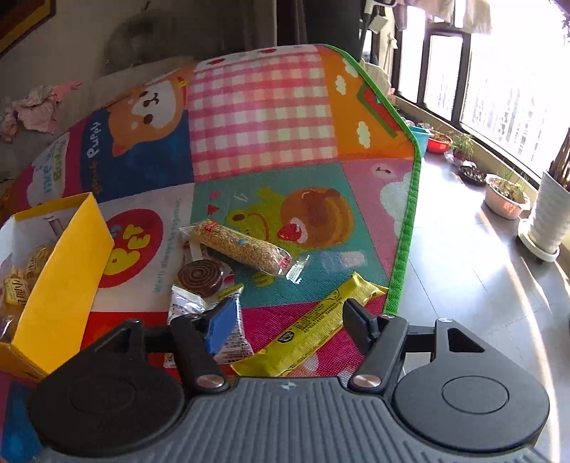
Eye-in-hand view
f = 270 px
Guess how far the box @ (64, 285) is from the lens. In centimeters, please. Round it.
Roughly 17 cm.
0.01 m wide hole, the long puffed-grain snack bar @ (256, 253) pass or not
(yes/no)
No.
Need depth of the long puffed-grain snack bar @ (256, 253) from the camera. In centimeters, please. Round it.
Around 23 cm.
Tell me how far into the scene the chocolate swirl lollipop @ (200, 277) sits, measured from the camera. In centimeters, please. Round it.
Looks like 23 cm.
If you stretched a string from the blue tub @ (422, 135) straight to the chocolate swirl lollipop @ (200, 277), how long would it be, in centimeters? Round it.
About 99 cm apart.
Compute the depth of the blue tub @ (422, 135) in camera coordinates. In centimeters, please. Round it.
Roughly 88 cm from the viewpoint.
